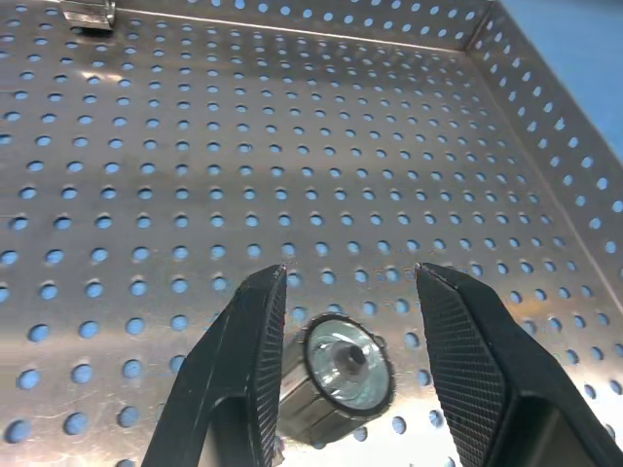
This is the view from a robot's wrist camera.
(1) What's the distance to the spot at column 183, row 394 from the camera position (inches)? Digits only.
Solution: 2.4
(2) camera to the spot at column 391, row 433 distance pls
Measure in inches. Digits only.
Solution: 5.7
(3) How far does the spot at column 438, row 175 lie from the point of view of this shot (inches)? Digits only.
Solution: 9.2
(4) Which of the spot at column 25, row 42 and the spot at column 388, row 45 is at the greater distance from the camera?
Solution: spot at column 388, row 45
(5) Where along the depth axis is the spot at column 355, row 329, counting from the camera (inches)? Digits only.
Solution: 5.3
